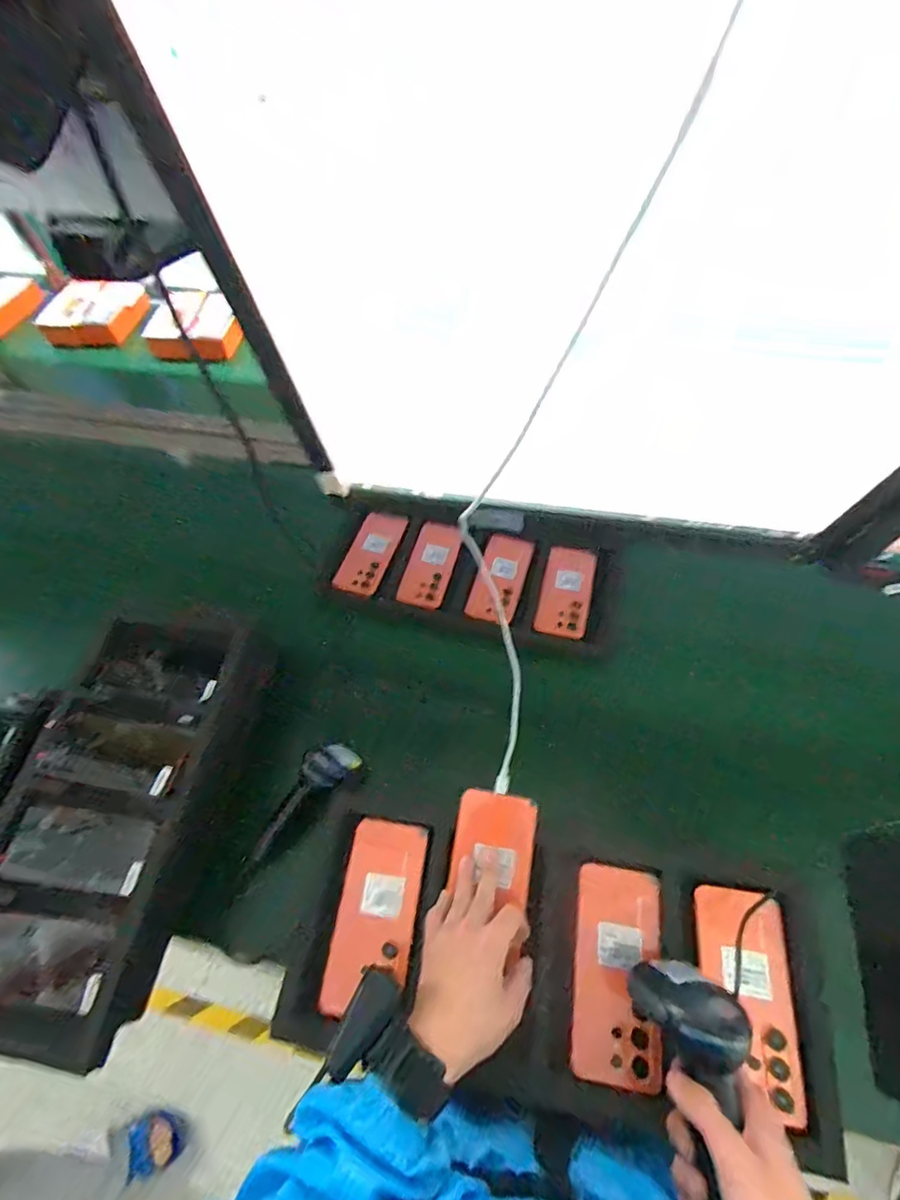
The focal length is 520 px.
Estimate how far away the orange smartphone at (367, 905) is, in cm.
54.1
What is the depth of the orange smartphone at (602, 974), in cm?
50.3
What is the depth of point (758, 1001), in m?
0.48
